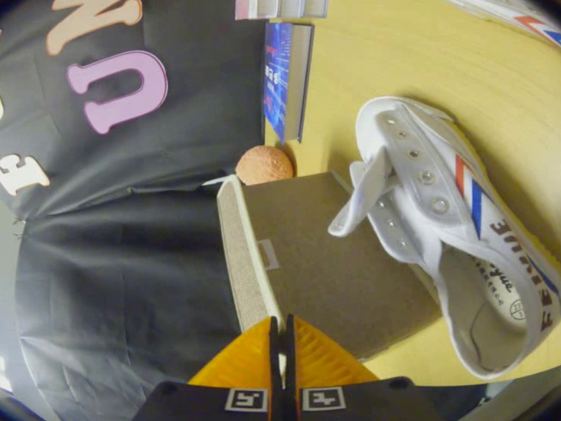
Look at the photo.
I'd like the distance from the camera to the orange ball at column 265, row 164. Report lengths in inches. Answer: 20.9in.
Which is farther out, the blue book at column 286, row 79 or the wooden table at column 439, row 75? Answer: The blue book.
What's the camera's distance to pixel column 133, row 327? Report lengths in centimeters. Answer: 62.0cm.
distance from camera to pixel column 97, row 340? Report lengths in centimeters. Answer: 57.3cm.
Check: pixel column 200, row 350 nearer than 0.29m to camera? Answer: No.
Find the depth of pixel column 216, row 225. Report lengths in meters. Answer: 0.863m.
